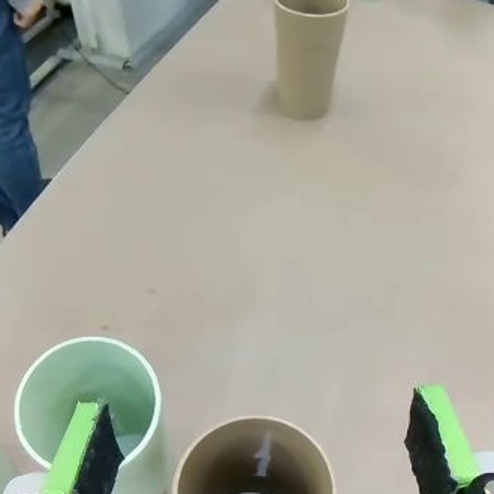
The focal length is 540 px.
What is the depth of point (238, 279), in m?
0.538
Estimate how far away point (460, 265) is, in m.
0.534
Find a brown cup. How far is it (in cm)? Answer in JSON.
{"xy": [300, 30], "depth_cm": 57.0}
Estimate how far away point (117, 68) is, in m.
2.315
